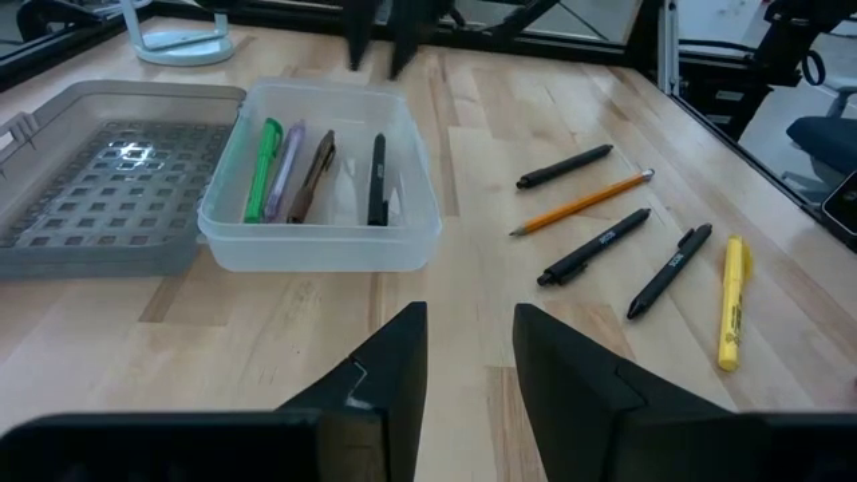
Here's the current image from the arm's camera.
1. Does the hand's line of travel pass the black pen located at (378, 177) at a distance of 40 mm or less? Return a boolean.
false
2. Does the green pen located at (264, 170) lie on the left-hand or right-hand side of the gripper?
left
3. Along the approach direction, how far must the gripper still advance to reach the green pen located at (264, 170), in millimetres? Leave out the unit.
226
